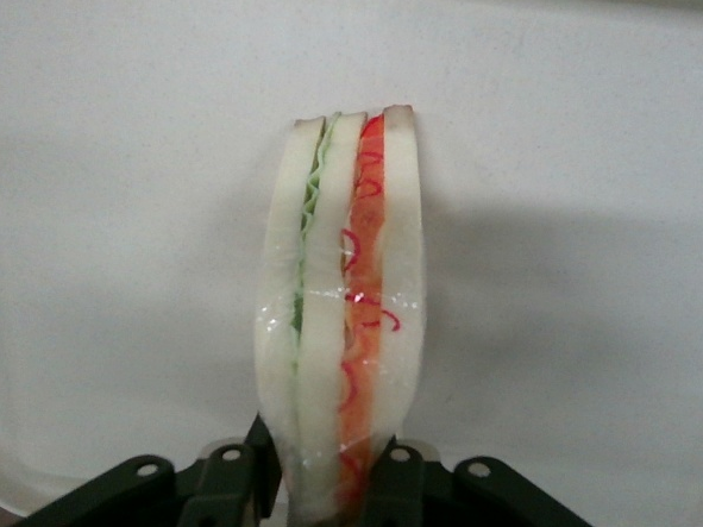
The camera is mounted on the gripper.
Of the pair the tray @ (100, 217) and the spot at (295, 205), the one farther out is the tray @ (100, 217).
The distance from the camera to the sandwich @ (343, 337) is 0.123 m.
The estimated depth of the spot at (383, 340) from the camera is 0.124 m.
The camera is separated from the spot at (685, 121) by 0.172 m.
From the viewpoint of this photo, the spot at (482, 208) is 0.187 m away.
In this image, the depth of the spot at (464, 463) is roughly 0.112 m.
